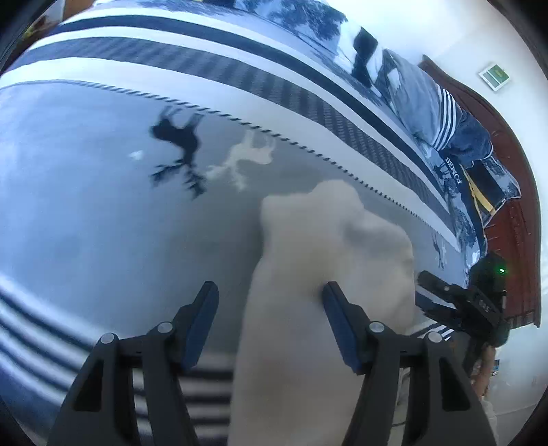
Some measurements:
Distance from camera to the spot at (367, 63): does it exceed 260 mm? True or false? true
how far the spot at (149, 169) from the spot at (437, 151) about 1031 mm
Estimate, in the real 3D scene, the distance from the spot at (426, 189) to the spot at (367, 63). about 515 mm
